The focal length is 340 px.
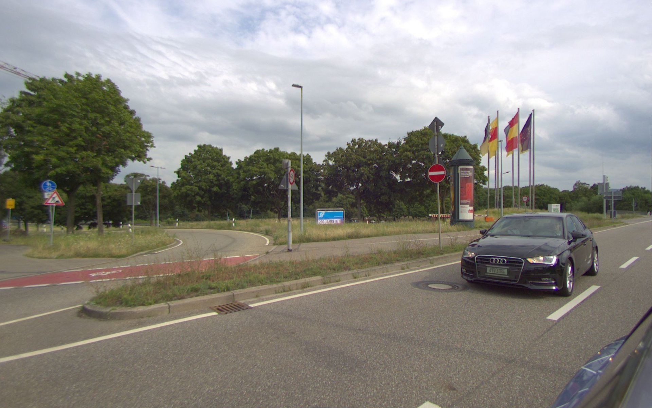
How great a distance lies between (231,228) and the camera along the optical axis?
32.8 metres

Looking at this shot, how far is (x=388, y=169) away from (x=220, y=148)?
91.3 feet

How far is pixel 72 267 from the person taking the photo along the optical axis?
11570 mm

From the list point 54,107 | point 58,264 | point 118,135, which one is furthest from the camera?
point 118,135

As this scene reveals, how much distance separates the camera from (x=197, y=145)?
179ft

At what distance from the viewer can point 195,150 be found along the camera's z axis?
5539 cm

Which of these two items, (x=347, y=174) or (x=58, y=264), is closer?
(x=58, y=264)

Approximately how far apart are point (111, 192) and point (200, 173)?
1774 cm

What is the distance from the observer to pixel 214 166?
2118 inches

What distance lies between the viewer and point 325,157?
4789cm

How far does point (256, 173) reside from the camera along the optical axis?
47.5m

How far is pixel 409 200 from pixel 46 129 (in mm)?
42672

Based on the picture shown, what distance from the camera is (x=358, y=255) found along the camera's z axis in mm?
9916

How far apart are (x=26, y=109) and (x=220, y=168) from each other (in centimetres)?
2793

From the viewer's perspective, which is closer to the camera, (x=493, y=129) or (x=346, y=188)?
(x=346, y=188)

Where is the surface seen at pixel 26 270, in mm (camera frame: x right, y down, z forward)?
(-9307, 2127, 10622)

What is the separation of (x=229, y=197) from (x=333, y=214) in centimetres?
3085

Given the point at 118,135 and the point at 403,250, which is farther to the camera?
the point at 118,135

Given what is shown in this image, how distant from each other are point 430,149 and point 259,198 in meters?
25.6

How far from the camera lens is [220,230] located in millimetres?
32068

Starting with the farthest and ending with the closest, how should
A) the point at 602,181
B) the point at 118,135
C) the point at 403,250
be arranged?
the point at 602,181
the point at 118,135
the point at 403,250

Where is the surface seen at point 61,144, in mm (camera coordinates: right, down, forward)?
(-21246, -4348, 27578)

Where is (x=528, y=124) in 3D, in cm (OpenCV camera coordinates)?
(4020, -1409, 6560)
